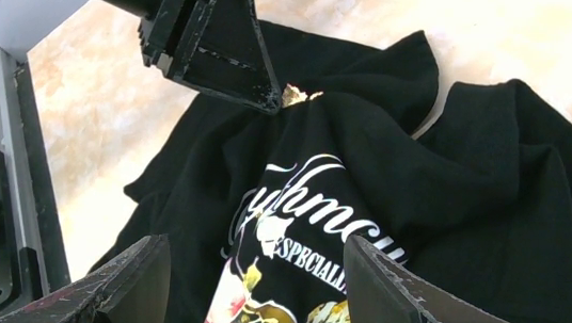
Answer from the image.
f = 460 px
Of the spot at pixel column 354, row 84 and the spot at pixel column 490, row 131, the one with the larger depth is the spot at pixel column 354, row 84.
Looking through the camera, the spot at pixel column 568, row 286 is about 19.4 centimetres away.
Along the camera's viewing axis, the spot at pixel column 294, row 192 is 25.0 centimetres out.
